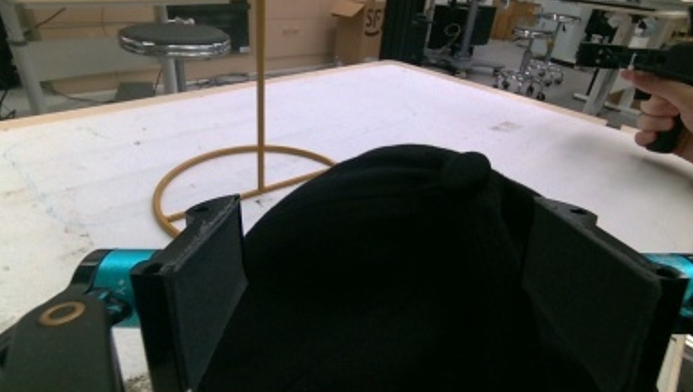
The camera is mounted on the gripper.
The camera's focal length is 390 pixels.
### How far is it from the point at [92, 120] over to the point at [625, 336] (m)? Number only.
0.464

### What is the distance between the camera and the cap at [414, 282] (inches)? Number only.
5.4

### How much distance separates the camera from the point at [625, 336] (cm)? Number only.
6.7

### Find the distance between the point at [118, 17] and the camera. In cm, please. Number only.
212.3

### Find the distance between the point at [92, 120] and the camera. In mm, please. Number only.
399

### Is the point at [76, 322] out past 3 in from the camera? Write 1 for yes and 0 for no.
0

